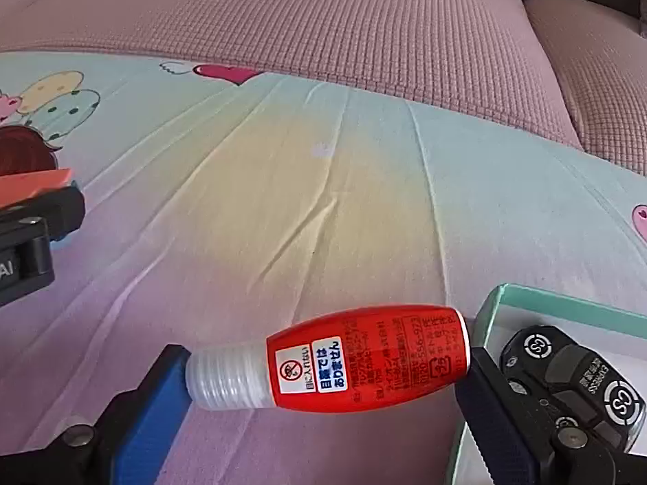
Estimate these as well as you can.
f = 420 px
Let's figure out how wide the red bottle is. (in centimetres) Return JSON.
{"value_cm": 2.5}
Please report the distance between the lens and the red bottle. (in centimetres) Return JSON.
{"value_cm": 10.2}
